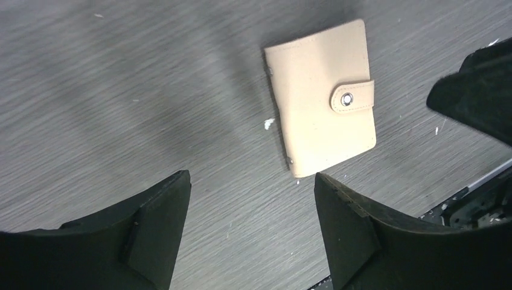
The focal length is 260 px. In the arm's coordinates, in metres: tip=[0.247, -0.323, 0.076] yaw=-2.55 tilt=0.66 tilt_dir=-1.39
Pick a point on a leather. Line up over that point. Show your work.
Leather: pixel (319, 66)
Going straight down, the gripper lands at: (228, 149)
Error right in the picture ≈ 0.061 m
Error up in the picture ≈ 0.062 m
Picture right, in the arm's axes = (cos(yaw), sin(yaw)) = (cos(-2.55), sin(-2.55)) = (-0.830, -0.558)
Picture up, in the arm's axes = (-sin(yaw), cos(yaw)) = (0.558, -0.830)
Move = error right * picture right + error up * picture up = 0.061 * (-0.830, -0.558) + 0.062 * (0.558, -0.830) = (-0.016, -0.085) m
New position = tip + move = (0.247, -0.323) + (-0.016, -0.085) = (0.231, -0.408) m
Distance to move = sqrt((-0.016)^2 + (-0.085)^2) = 0.086 m
Already lined up (within 0.02 m)? 0.086 >= 0.02, so no
